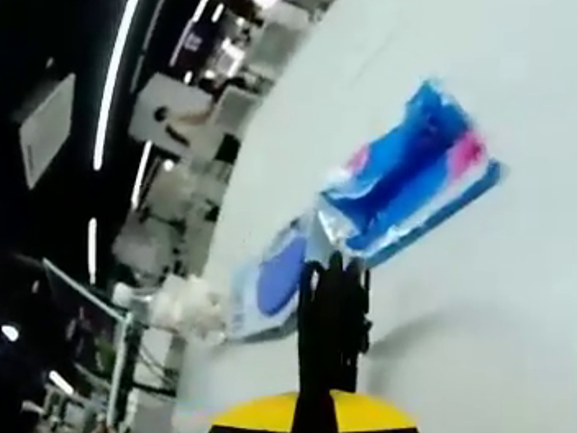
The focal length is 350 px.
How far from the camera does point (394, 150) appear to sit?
0.779 ft

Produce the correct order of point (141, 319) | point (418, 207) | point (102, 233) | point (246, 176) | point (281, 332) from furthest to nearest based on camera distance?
point (102, 233) → point (246, 176) → point (141, 319) → point (281, 332) → point (418, 207)

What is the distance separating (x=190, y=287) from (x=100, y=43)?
164.60 inches

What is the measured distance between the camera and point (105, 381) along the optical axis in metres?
1.311

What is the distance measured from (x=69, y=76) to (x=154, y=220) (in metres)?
2.899

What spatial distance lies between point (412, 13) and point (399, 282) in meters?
0.331

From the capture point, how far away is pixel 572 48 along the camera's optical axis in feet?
0.425

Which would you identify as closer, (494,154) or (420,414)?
(420,414)

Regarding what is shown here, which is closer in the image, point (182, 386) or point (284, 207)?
point (284, 207)

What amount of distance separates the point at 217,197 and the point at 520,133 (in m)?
4.296

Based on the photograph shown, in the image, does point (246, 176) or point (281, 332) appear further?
point (246, 176)

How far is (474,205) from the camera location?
0.172 metres

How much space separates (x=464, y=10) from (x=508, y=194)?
20.8 centimetres

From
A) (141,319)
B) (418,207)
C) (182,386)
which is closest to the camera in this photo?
(418,207)

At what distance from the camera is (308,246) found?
297 millimetres

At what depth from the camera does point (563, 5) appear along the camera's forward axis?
13.9 centimetres

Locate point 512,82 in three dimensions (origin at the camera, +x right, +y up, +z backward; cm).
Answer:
(13.8, 8.5, -17.2)

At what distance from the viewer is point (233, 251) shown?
26.00 inches

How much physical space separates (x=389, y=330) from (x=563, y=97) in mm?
169

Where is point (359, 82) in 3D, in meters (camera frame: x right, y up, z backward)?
(0.089, 0.170, -0.412)

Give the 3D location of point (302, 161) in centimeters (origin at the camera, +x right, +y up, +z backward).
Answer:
(2.0, 7.9, -49.4)

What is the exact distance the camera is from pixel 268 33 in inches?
92.70

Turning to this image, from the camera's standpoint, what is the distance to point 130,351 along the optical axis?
0.682m
